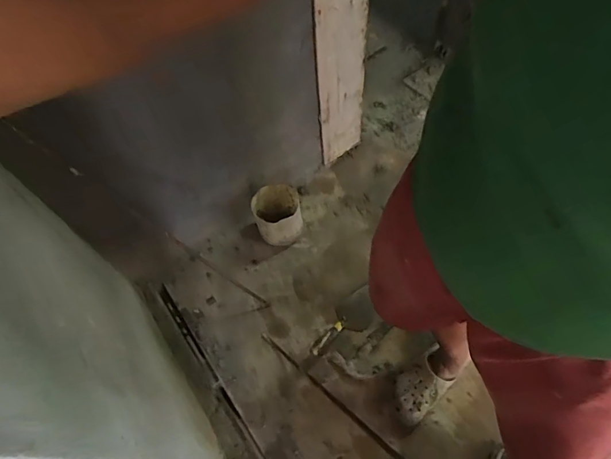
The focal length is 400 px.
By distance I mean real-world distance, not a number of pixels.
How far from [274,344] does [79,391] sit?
72.1 cm

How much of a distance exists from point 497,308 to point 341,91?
1.15 m

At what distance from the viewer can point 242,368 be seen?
1226mm

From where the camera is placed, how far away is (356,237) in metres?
1.41

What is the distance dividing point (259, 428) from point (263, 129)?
0.89 m

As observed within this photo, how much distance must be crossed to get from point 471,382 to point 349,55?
3.466 ft

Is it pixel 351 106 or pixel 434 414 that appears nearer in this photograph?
pixel 434 414

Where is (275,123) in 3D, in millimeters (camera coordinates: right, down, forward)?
(-96, -345, 1317)

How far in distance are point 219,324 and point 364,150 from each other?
34.61 inches

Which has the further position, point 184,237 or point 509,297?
point 184,237

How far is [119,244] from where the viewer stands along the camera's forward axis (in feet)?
4.15

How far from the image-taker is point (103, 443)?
0.49 metres

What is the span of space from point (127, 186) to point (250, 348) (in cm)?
60.7

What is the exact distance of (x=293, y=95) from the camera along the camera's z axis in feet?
4.21

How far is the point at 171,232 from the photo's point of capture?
4.505 ft

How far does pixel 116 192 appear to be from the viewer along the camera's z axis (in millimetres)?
1158

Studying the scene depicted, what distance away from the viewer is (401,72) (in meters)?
1.91

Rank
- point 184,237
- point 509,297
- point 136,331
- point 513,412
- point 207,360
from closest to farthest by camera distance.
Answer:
point 509,297 < point 513,412 < point 136,331 < point 207,360 < point 184,237

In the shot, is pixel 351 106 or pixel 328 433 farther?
pixel 351 106

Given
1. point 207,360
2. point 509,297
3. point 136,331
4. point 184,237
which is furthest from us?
point 184,237

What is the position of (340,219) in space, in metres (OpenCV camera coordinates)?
(0.128, -0.036, 1.465)

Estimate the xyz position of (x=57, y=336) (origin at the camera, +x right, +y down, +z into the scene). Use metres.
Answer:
(-0.350, 0.150, 0.570)

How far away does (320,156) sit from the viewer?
1.57 metres
